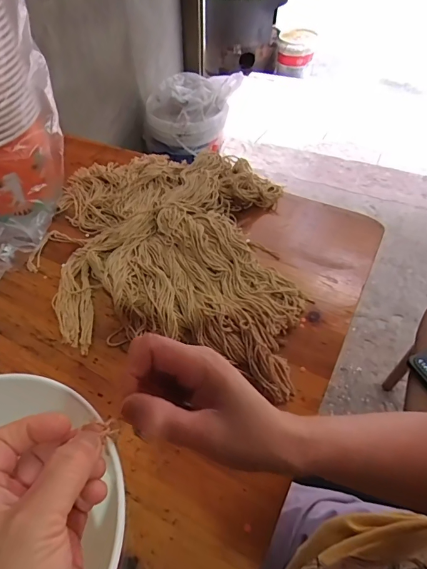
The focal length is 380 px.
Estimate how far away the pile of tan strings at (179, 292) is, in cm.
48.1
